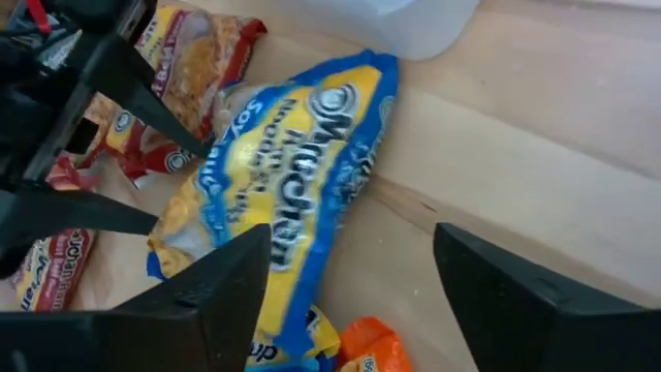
To line up on the blue-and-yellow noodle packet seen at x=281, y=177, the camera view shows the gripper should go up.
